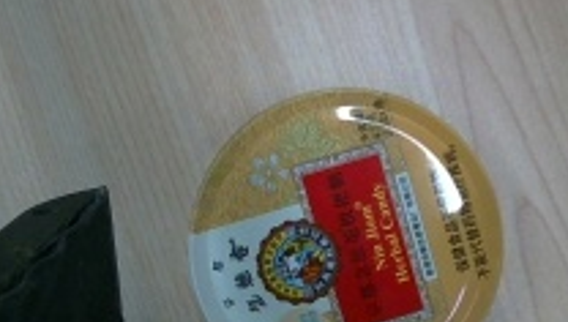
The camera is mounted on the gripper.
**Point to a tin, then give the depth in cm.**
345,244, 13 cm

